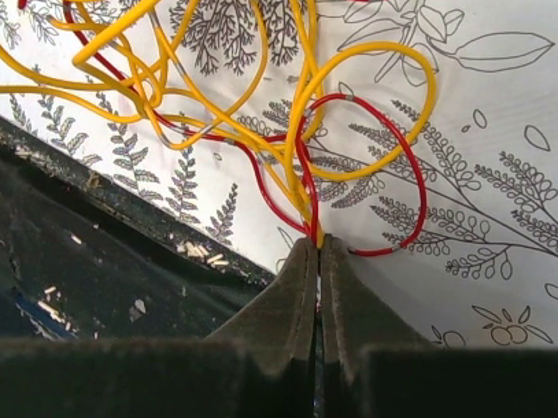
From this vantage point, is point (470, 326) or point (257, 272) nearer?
point (470, 326)

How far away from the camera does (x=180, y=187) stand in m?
0.18

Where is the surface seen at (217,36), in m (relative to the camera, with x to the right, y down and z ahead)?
(-0.017, -0.049, 0.153)

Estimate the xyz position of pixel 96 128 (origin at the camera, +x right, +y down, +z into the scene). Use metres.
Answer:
(-0.064, -0.029, 0.194)

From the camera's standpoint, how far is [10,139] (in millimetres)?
258

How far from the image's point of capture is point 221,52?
0.15 metres

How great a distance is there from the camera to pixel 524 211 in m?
0.12

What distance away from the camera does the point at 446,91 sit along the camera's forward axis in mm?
121

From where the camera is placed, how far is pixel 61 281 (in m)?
0.24

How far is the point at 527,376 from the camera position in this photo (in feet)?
0.10

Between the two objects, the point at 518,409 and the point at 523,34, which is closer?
the point at 518,409

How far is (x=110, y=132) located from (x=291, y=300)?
11.8cm

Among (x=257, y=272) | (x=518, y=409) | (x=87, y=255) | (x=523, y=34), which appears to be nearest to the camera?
(x=518, y=409)

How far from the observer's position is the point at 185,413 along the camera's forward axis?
0.03 meters

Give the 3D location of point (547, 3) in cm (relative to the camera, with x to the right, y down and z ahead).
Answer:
(5.5, -4.2, 10.4)

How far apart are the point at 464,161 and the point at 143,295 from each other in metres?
0.14

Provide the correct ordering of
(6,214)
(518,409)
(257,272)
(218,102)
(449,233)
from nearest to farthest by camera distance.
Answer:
(518,409)
(449,233)
(218,102)
(257,272)
(6,214)

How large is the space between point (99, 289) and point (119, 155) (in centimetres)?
6.8

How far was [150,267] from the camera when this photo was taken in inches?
8.24

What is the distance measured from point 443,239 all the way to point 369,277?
2.5cm

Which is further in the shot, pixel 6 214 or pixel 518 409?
pixel 6 214

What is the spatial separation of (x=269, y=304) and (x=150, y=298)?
127 millimetres

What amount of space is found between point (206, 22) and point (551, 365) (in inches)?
5.58
